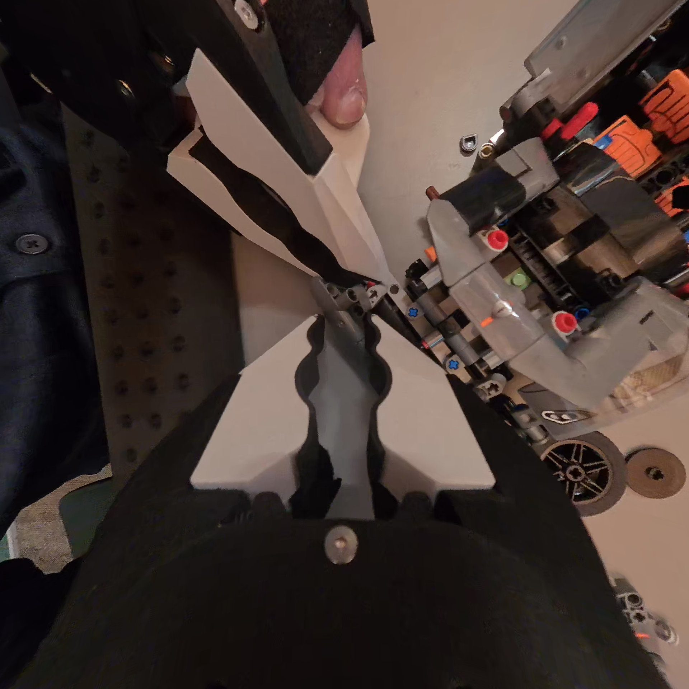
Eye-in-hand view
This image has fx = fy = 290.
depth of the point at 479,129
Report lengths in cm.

The camera is separated from the point at 479,129 by 14.9 centimeters.

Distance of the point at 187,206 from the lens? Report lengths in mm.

The point at 187,206 lies at roughly 165 millimeters from the camera.

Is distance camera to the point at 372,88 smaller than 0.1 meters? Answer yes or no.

No

